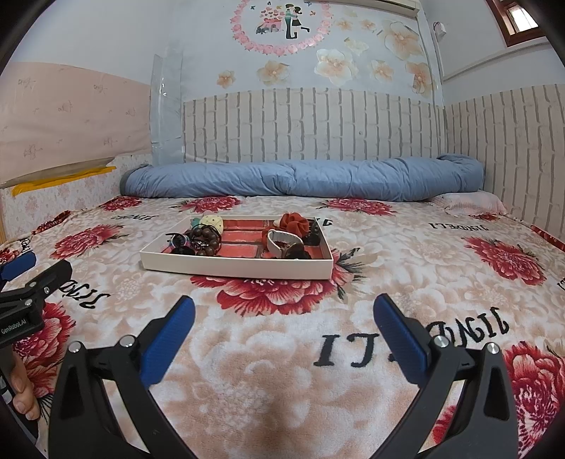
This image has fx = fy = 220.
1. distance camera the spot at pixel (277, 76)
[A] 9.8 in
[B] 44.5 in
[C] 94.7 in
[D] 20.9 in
B
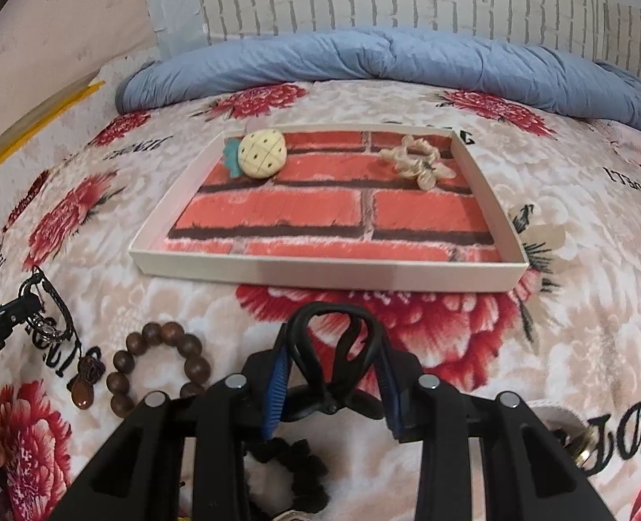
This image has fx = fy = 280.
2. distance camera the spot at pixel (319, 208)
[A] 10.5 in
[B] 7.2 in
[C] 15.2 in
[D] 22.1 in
A
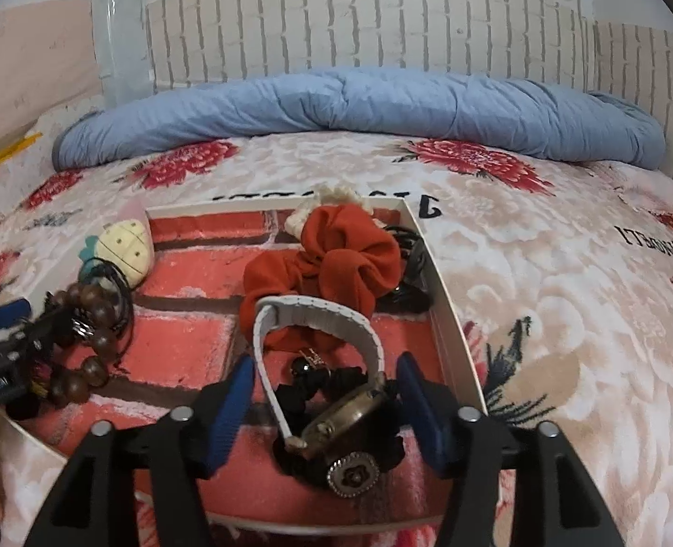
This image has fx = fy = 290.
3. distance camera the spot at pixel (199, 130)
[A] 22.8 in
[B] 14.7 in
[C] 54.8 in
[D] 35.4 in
A
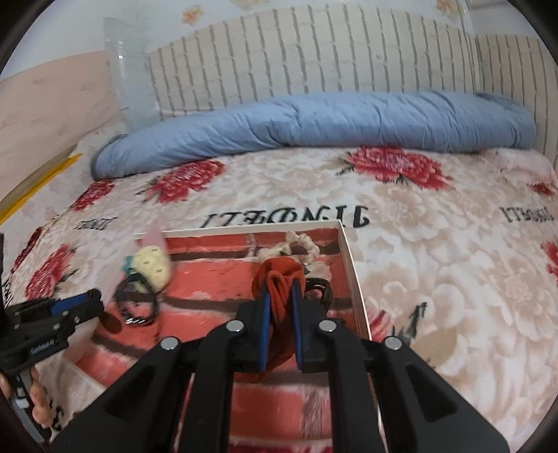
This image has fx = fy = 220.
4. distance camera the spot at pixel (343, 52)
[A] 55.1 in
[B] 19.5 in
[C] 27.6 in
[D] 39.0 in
C
